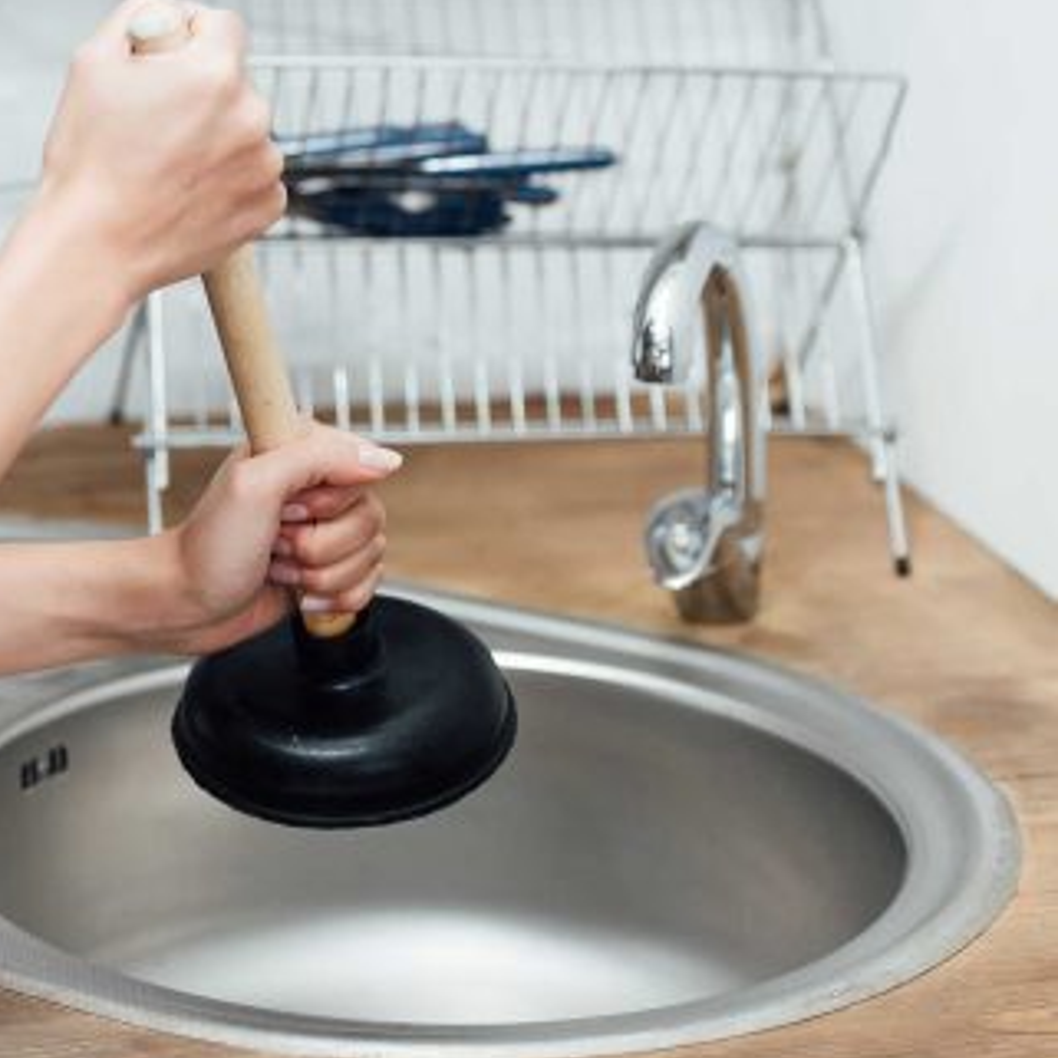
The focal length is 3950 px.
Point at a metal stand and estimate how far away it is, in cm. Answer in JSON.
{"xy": [578, 252], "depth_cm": 226.4}
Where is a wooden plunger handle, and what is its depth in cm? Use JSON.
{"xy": [242, 314], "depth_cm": 150.7}
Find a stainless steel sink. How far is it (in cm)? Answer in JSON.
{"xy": [354, 937], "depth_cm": 195.1}
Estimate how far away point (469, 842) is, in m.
1.961
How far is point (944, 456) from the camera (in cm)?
209.3
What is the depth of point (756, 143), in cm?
227.7
